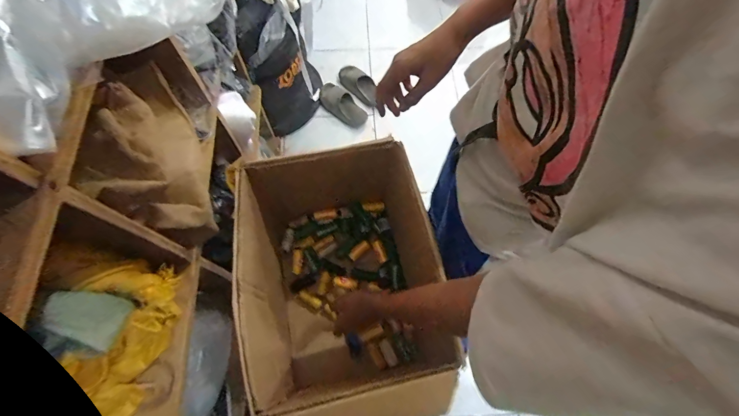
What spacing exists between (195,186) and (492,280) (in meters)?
0.515

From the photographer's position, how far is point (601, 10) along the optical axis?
17.6cm

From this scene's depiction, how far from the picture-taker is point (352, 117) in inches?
59.18

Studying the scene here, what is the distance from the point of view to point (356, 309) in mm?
694

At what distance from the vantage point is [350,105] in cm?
149.6

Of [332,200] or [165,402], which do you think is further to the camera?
[332,200]

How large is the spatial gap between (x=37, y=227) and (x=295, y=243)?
1.477 feet

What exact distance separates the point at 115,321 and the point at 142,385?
13.6cm

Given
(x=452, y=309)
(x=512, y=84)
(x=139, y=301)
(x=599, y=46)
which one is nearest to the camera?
(x=599, y=46)

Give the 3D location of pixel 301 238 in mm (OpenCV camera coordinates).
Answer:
(-152, 68, 739)

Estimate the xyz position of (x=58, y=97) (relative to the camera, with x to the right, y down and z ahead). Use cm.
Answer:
(-31.6, -11.2, 33.4)

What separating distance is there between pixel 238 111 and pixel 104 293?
0.537 metres

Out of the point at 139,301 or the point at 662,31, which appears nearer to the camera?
the point at 662,31

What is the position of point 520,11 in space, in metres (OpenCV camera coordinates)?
(0.121, -0.158, 0.264)

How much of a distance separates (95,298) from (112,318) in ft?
0.107

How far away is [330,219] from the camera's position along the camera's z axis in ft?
2.490

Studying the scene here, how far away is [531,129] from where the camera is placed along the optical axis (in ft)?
0.872

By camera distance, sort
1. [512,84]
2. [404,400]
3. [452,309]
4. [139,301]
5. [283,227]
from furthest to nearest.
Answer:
1. [283,227]
2. [452,309]
3. [404,400]
4. [139,301]
5. [512,84]

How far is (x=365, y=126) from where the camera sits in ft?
4.909

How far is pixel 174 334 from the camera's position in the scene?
542mm

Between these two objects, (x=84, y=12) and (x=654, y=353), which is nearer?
(x=654, y=353)

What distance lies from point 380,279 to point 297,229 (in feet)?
0.708

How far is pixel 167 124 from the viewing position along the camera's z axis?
0.589 meters
